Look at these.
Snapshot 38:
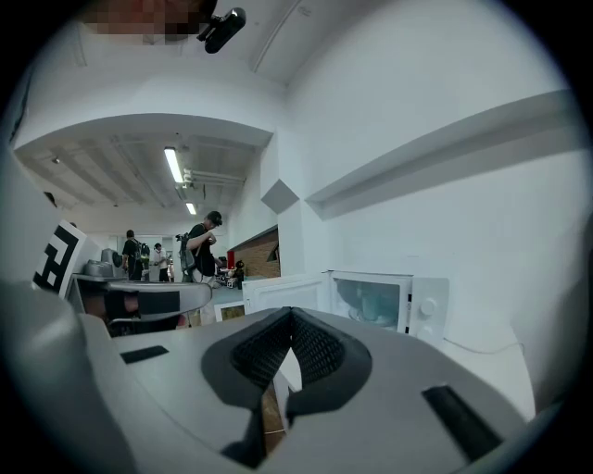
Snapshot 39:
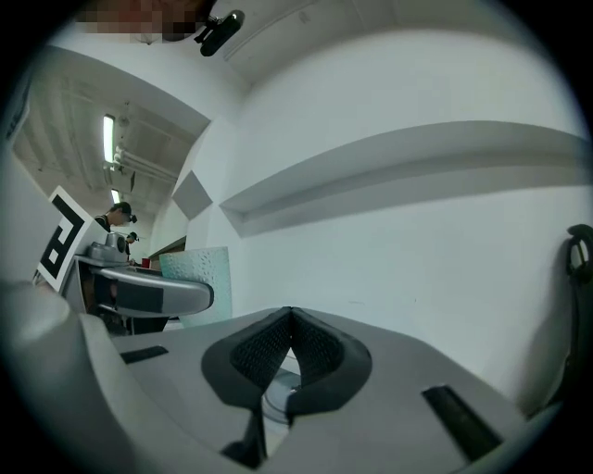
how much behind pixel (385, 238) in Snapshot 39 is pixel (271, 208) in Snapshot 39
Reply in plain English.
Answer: Pixel (271, 208) in Snapshot 39 is farther from the camera than pixel (385, 238) in Snapshot 39 by 286 millimetres.
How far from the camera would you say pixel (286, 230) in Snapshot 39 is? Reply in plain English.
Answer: In camera coordinates, pixel (286, 230) in Snapshot 39 has a depth of 595 millimetres.
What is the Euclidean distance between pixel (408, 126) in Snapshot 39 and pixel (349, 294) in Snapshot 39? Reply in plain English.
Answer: Measured in 3D, the distance from pixel (408, 126) in Snapshot 39 to pixel (349, 294) in Snapshot 39 is 518 millimetres.
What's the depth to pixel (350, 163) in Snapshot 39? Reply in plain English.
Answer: Judging by eye, pixel (350, 163) in Snapshot 39 is 420 millimetres from the camera.
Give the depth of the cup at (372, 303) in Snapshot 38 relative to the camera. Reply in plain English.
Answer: The z-distance from the camera to the cup at (372, 303) in Snapshot 38 is 479 millimetres.
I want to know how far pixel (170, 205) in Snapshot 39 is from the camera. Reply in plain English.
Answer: Pixel (170, 205) in Snapshot 39 sits 1986 millimetres from the camera.
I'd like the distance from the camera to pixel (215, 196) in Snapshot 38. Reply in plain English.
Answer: The distance from the camera to pixel (215, 196) in Snapshot 38 is 4085 millimetres.
